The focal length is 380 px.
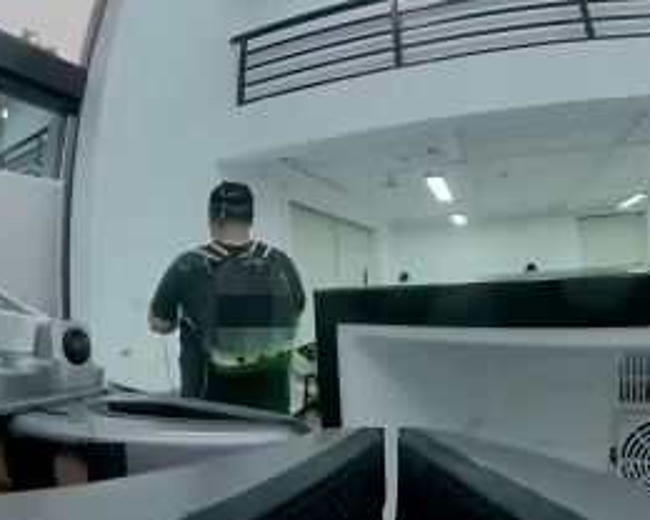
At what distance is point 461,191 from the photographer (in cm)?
426.1

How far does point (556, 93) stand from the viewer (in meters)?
2.135

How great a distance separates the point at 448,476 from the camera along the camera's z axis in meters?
0.075

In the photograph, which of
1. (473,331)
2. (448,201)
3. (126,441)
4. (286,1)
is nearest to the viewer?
(126,441)

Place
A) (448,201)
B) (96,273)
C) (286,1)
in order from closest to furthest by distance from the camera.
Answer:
1. (96,273)
2. (286,1)
3. (448,201)

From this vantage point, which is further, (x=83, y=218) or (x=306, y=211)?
(x=306, y=211)

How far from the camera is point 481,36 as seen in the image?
2.474 m

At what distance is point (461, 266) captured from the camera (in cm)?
464.3

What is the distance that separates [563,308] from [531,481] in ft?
0.322

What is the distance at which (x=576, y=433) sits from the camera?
0.975ft

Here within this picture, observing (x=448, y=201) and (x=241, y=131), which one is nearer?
(x=241, y=131)

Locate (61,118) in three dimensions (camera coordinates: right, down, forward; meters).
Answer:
(-2.018, -1.031, 2.555)

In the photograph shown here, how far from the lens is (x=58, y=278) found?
2.504m

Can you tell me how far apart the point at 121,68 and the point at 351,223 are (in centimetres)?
320.3

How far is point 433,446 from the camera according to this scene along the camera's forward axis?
89mm

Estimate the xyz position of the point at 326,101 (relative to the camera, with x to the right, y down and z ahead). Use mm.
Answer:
(-14, -1279, 2937)

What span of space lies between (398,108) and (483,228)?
8.213 feet

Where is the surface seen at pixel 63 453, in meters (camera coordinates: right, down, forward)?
(-0.088, 0.063, 0.109)

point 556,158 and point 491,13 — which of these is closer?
point 491,13

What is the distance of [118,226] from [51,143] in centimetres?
92.4

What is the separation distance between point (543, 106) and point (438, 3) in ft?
4.102

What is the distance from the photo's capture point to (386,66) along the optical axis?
284.0cm

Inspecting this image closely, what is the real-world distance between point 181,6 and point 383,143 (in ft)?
6.897
